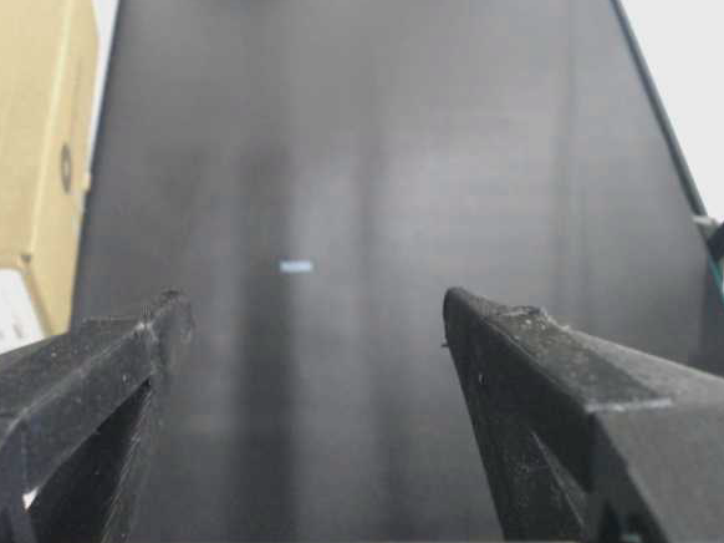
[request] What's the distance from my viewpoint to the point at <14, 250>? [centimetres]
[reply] 31.7 cm.
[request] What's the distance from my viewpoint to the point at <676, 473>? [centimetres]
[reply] 8.0 cm.
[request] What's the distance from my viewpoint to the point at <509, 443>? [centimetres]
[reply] 13.5 cm.
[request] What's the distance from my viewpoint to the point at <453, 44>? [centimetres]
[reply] 66.3 cm.
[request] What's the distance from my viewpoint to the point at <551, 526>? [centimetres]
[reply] 12.1 cm.
